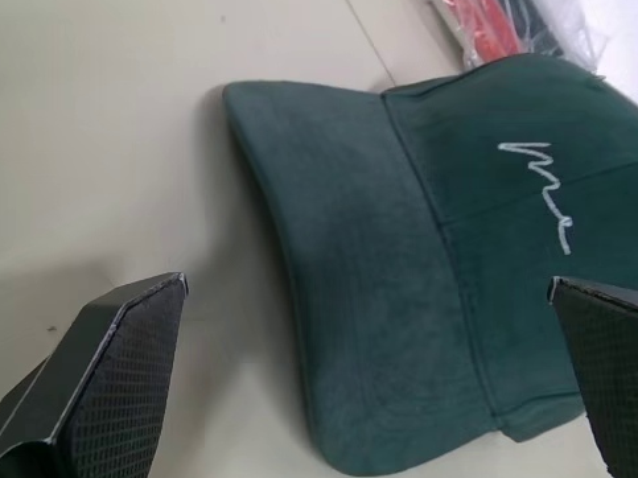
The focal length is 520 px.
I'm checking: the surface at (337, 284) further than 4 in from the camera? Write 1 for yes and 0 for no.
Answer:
1
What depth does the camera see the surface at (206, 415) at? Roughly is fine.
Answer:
5 in
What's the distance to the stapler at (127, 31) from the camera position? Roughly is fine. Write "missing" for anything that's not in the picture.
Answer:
missing
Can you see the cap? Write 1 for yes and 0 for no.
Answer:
1
